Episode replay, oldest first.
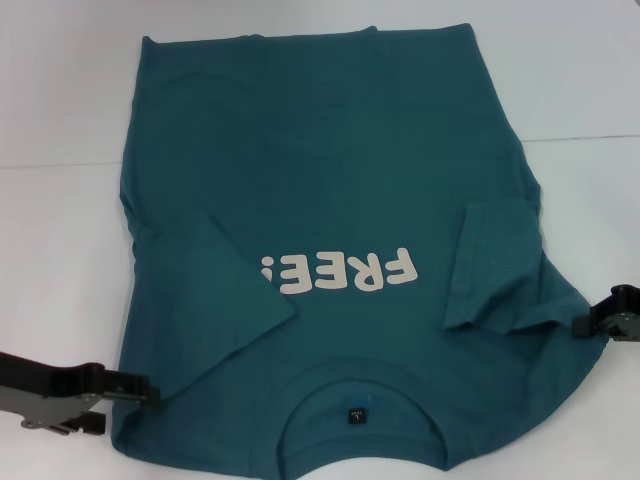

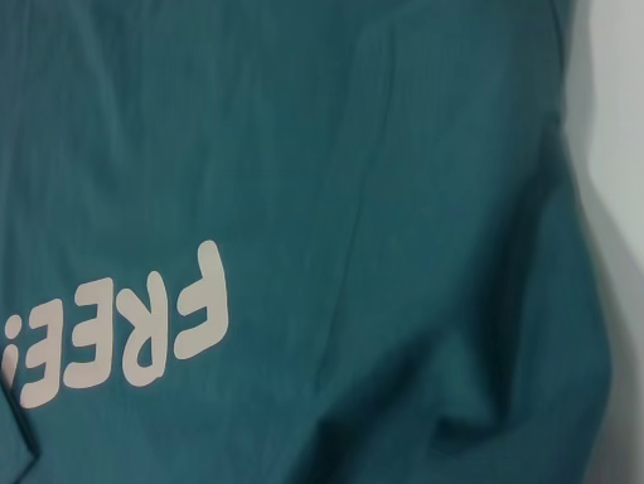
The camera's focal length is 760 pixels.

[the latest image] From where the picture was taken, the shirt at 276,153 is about thirty-two centimetres away.
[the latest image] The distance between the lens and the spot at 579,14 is twenty-five centimetres.
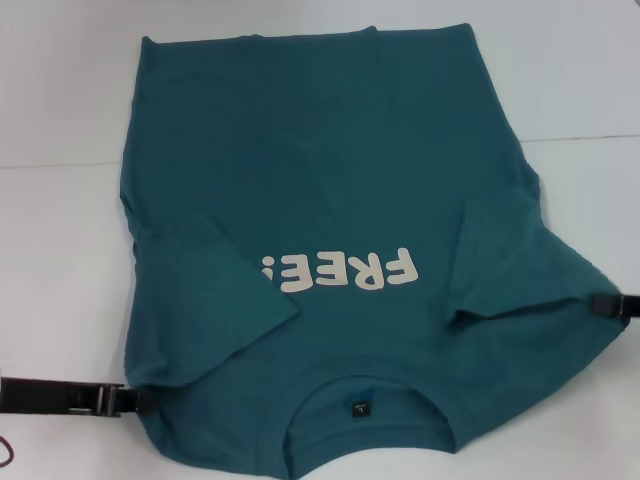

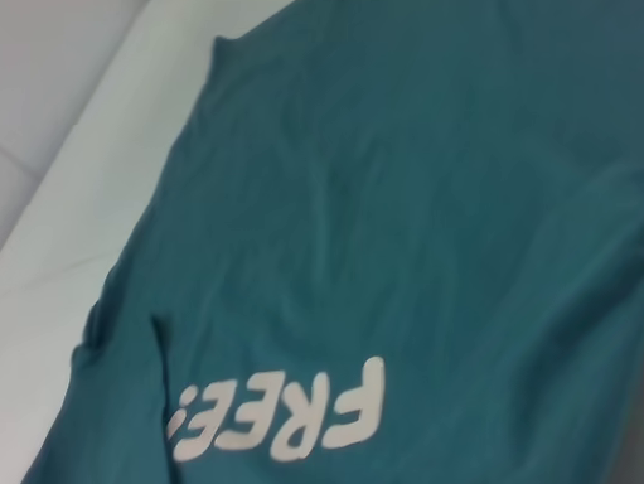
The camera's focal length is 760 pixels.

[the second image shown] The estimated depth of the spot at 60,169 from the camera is forty-three centimetres.
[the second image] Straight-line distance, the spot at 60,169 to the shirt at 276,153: seventeen centimetres.
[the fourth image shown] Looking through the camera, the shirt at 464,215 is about forty-two centimetres away.
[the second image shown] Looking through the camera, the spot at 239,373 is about thirty centimetres away.
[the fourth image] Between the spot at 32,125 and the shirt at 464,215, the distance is eighty-three centimetres.
